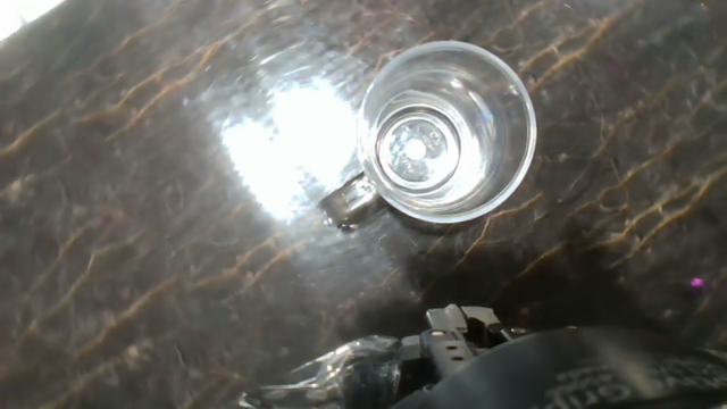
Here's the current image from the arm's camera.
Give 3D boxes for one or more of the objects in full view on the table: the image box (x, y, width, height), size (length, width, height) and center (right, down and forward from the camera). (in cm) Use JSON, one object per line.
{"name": "clear glass mug", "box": [321, 41, 215, 185], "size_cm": [10.8, 9.1, 12.7], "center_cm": [3.2, -3.6, 32.5]}

